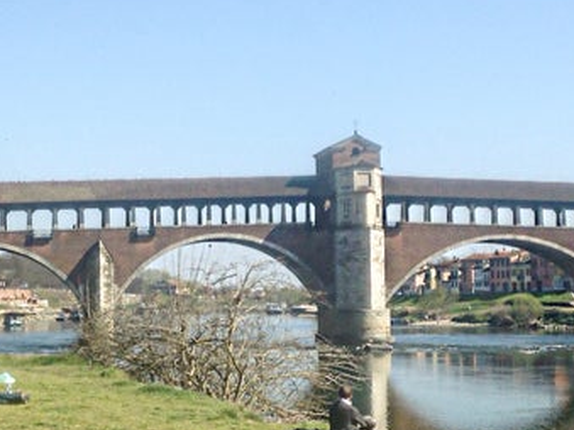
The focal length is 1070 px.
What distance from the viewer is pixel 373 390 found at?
98.3 ft

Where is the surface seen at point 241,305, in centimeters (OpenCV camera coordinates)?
(-79, 157, 1852)

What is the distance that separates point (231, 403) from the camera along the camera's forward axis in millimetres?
16715

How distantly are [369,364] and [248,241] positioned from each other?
1249cm

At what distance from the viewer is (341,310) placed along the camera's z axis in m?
48.9

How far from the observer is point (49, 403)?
581 inches

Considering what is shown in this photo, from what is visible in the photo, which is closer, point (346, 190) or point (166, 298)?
point (166, 298)

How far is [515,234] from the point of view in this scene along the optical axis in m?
51.3

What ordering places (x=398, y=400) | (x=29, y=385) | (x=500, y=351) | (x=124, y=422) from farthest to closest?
(x=500, y=351) → (x=398, y=400) → (x=29, y=385) → (x=124, y=422)

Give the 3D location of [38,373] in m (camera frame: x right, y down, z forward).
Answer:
(-4.97, 3.16, 21.35)

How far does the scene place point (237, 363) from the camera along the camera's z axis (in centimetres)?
1858

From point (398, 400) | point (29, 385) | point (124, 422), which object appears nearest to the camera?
point (124, 422)

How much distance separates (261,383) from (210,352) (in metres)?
1.07

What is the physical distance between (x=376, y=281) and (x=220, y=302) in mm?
30021

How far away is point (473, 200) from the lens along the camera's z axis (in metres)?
51.3

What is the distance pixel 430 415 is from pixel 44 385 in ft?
33.7

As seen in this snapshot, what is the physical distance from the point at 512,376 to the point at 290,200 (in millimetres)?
18482

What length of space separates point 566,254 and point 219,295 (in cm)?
3629

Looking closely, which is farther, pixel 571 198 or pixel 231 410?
pixel 571 198

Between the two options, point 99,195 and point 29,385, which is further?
point 99,195

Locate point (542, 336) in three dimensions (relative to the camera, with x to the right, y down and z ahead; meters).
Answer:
(14.27, 6.75, 59.42)

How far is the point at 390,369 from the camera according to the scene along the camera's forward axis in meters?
36.9

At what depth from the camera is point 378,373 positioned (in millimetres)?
35309
